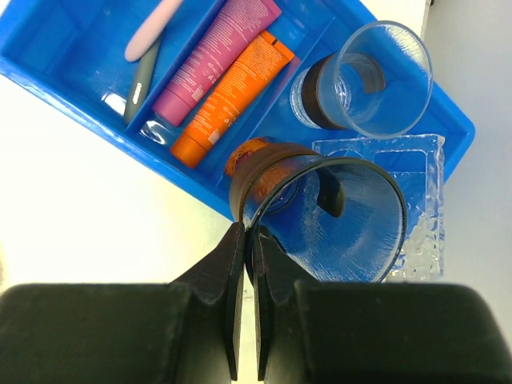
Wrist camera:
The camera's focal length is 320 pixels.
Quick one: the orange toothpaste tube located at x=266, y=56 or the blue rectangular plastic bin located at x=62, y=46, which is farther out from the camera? The orange toothpaste tube is the farther one.
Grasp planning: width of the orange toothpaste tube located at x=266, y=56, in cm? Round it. Around 3 centimeters across.
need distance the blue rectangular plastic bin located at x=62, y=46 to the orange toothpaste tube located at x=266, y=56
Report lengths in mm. Straight line: 174 millimeters.
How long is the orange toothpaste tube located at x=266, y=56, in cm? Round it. I'd guess 15 centimeters.
